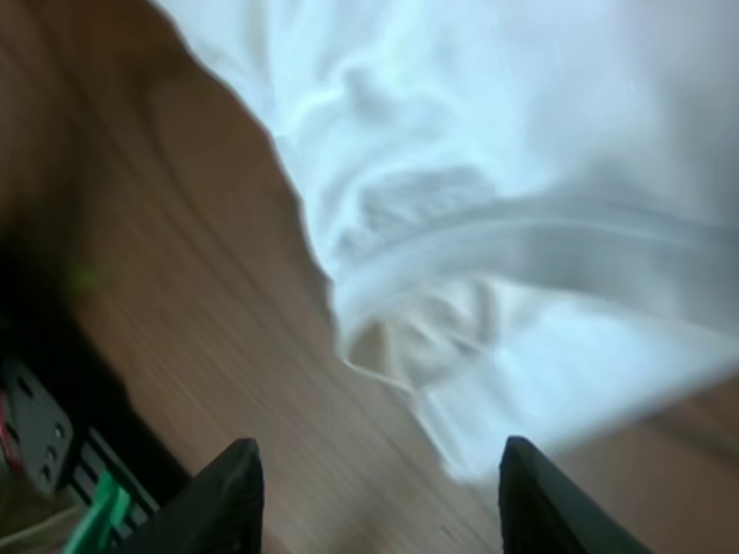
Query: How far forward of the tool tip is the white garment at (525,178), along the tool axis in cm?
Result: 9.6 centimeters
Query: State whether the white garment at (525,178) appears left or right of the gripper.
Result: right
Query: Along the gripper frame's vertical axis, how far is the white garment at (525,178) from where the gripper points in cm?
Result: up: 2.8 centimeters
